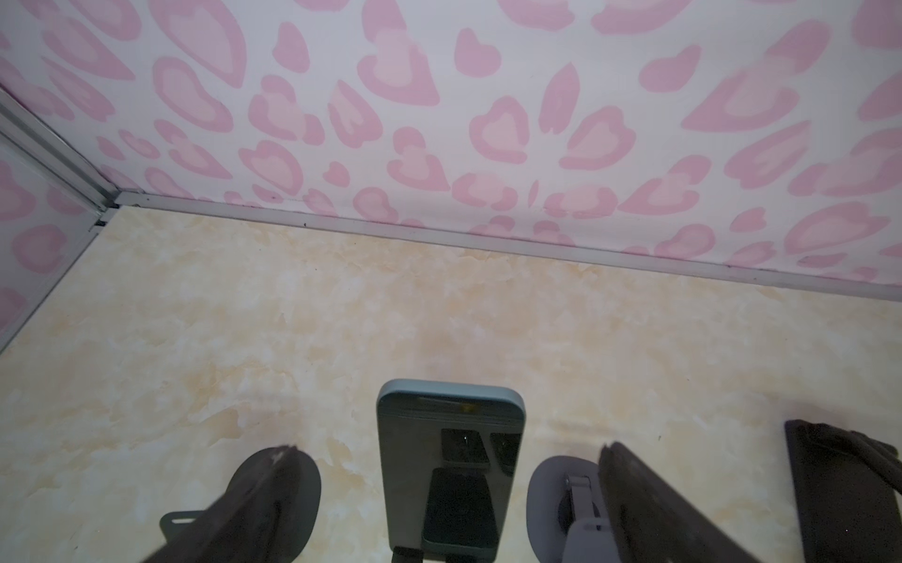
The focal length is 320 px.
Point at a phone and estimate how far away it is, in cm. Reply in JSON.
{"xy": [449, 427], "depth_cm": 15.1}
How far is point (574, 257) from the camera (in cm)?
38.8
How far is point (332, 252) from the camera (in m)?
0.385
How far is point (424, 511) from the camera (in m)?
0.185
